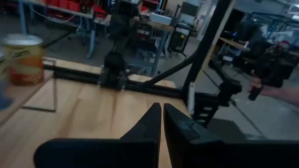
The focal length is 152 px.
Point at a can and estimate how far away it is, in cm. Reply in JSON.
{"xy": [21, 58], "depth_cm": 31.2}
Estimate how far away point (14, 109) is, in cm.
28.4
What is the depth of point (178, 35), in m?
4.916
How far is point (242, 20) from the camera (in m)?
4.889
